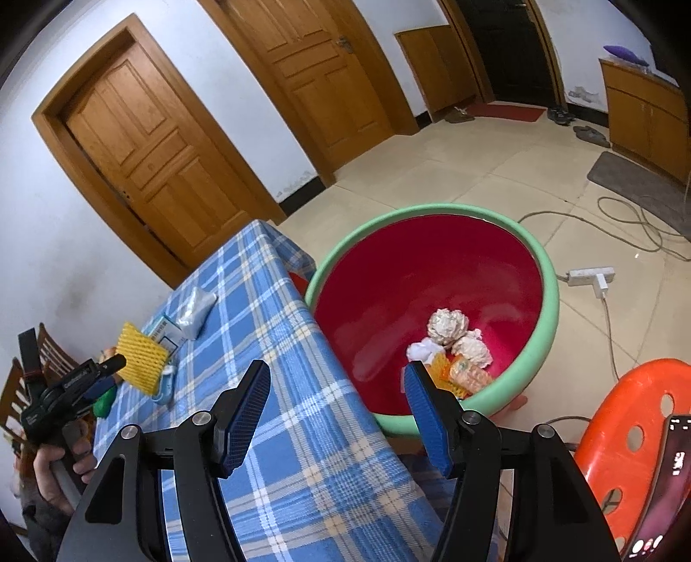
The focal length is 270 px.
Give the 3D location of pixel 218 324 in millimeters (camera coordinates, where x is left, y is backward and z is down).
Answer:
(151, -307, 35)

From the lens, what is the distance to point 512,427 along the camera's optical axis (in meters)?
0.49

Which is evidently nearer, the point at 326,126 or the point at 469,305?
the point at 469,305

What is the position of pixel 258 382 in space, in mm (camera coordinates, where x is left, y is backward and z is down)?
(32, -99, 34)

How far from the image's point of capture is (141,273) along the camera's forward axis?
59.07 inches

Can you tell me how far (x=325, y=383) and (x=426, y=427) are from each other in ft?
0.37

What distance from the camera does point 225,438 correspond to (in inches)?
2.61

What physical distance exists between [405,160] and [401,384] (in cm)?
164.4

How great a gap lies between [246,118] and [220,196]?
619mm

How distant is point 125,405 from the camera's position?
0.32 m

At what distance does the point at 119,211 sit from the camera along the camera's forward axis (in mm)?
1291

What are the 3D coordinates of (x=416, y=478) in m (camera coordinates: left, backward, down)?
(-0.072, -0.201, 0.171)

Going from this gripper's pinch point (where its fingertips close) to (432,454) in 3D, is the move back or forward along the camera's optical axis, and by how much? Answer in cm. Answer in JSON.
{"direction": "back", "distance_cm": 5.7}

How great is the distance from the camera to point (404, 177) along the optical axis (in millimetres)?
1462

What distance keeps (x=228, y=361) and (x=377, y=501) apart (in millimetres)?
200

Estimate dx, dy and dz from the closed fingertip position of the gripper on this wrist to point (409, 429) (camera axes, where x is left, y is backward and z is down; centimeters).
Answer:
(-4.4, -2.4, 5.0)

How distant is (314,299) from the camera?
0.29 metres

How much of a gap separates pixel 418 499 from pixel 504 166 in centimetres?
152.2

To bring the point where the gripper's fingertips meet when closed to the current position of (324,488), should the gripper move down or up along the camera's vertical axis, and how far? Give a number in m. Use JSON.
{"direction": "down", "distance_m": 0.083}

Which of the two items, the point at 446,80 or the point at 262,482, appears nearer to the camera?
the point at 262,482

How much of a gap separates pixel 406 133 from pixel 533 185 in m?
1.37

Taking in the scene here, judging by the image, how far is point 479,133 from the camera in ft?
4.72

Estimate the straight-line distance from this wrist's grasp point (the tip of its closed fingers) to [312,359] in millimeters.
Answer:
81

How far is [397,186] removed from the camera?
1421 millimetres

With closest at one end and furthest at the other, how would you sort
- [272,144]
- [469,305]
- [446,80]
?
1. [469,305]
2. [272,144]
3. [446,80]

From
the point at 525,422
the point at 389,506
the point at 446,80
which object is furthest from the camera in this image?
the point at 446,80

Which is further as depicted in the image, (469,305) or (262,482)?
(469,305)
